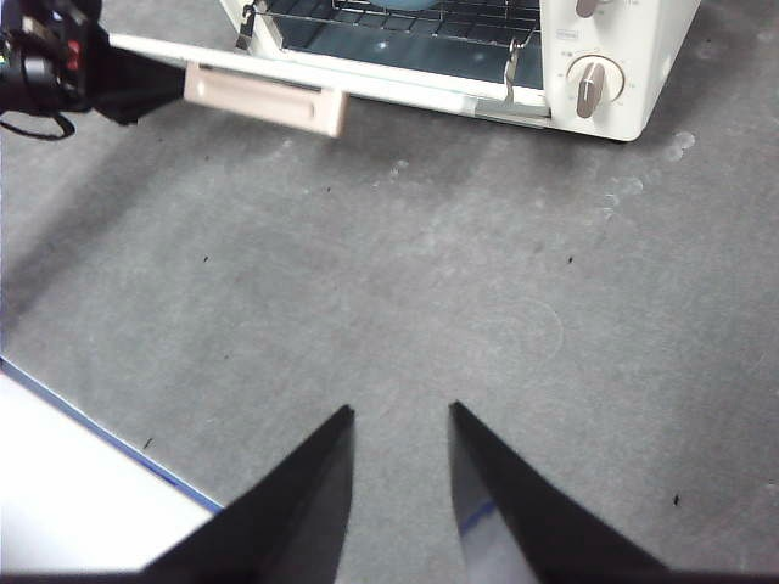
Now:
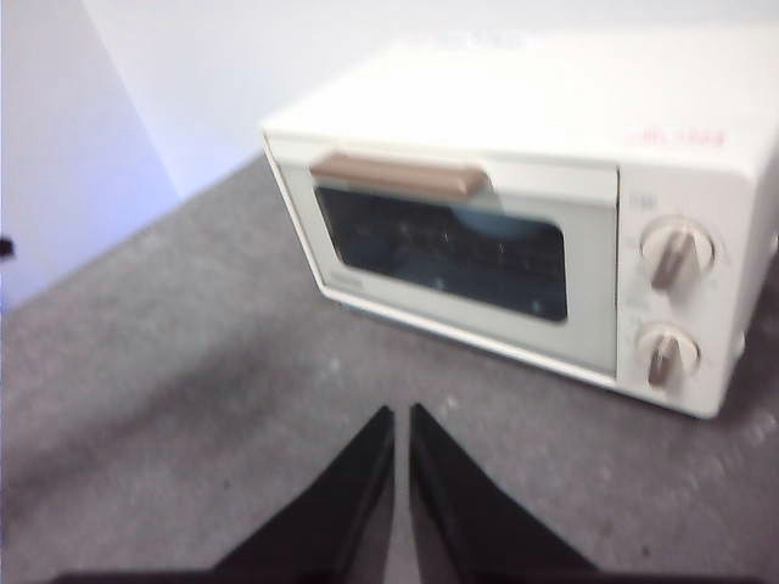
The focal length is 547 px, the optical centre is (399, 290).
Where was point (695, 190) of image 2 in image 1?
out of view
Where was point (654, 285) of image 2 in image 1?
[579, 12]
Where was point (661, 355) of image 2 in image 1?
[587, 85]
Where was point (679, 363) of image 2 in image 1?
[606, 90]
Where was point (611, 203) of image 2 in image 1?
out of view
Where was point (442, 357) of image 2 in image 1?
[390, 120]
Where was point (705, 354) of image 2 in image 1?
[629, 78]
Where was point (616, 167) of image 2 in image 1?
out of view
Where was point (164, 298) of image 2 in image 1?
hidden
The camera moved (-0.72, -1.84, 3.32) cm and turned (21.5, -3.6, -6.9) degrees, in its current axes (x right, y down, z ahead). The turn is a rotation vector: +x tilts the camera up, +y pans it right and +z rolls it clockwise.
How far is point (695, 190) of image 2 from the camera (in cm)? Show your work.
Same point in image 1: out of view, so can't triangulate
Depth: about 27.4 cm
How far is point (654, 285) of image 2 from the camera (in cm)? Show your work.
Same point in image 1: (579, 12)
Lens distortion: small
Corrected for the turn = (579, 12) rotated by (-21.5, 3.6, 6.9) degrees = (616, 257)
Parallax in x = 616 - 654 = -38 px
Pixels from centre = 616 - 399 = 217 px
Depth = (focal length * move right - pixels from centre * move ahead) / parallax = (547 * (-0.72) - 217 * 3.32) / (-38) = (-393.84 - 720.44) / (-38) = -1114.28 / (-38) = 29.3 cm
